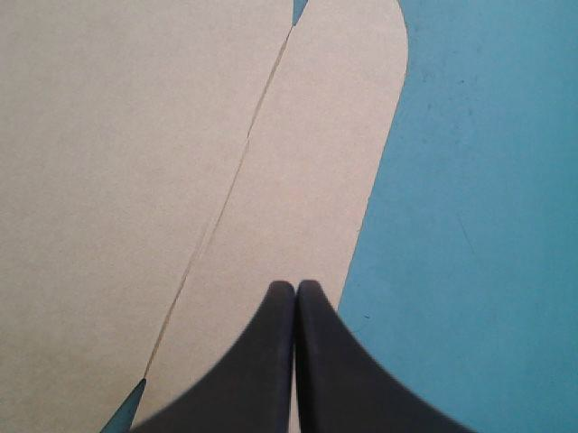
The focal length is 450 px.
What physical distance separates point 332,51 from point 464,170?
0.465 feet

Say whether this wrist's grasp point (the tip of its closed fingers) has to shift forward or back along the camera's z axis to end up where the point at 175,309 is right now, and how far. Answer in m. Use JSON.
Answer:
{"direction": "forward", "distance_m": 0.152}

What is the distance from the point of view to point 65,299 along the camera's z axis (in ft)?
0.857

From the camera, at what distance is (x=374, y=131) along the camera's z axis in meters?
0.347

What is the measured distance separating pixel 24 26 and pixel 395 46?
0.276 meters

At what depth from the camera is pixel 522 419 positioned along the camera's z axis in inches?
12.36

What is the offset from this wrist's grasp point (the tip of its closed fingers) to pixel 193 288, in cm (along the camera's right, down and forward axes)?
(-6.1, 2.6, 15.8)

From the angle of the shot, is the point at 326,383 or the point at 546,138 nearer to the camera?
the point at 326,383

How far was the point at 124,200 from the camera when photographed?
0.934 feet

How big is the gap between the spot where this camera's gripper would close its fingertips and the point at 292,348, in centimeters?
2.8

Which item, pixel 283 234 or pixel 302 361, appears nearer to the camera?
pixel 302 361

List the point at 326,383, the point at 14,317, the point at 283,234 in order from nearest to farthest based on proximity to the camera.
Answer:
the point at 326,383, the point at 14,317, the point at 283,234

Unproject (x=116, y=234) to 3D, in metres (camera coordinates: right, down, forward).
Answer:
(-0.107, 0.025, 0.278)

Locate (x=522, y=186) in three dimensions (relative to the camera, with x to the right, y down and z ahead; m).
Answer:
(0.192, -0.007, 0.368)

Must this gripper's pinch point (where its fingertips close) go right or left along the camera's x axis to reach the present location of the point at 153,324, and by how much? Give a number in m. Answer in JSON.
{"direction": "left", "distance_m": 0.082}

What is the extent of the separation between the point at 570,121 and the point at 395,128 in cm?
17.4

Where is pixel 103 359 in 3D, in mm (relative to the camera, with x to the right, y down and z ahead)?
(-106, 94, 258)

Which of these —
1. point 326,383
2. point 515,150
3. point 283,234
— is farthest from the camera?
point 515,150

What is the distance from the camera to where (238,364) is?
7.9cm

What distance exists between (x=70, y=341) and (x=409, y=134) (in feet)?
0.901

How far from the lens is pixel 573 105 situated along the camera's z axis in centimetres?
40.8

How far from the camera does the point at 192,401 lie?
0.219ft

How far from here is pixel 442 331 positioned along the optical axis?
316mm

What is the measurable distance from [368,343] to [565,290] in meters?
0.172

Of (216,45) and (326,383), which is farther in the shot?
(216,45)

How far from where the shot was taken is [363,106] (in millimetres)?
351

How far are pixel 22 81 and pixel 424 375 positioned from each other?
0.328 meters
